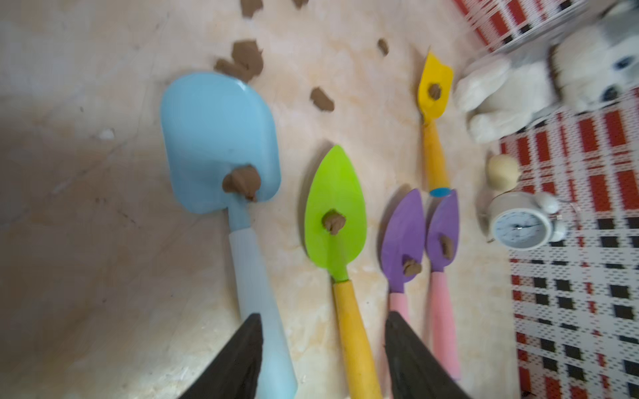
(1) Switching sharp focus from the purple hand trowel seen at (404,236) to the pale handle seen at (276,383), should the focus distance move farther or nearer?
Solution: nearer
(2) Which side of the green trowel seen at (335,208), right or left in the camera view, faces away from the husky plush seen at (577,72)?
Solution: left
(3) Would rotating the camera to the right push the husky plush seen at (577,72) further from the centre of view?
Solution: no
(4) If a torch held at the camera lights two identical objects, which ends up lit more weakly, the purple hand trowel seen at (404,236) or the pale handle seen at (276,383)?
Solution: the purple hand trowel
(5) To make space for a caption beside the purple hand trowel seen at (404,236), away from the pale handle seen at (276,383), should the image be padded on the left or right edge?
Solution: right
(6) Held up as a printed transparency and seen from its reverse side, which side of the purple hand trowel seen at (404,236) would the pale handle seen at (276,383) be on, left or right?
Solution: right
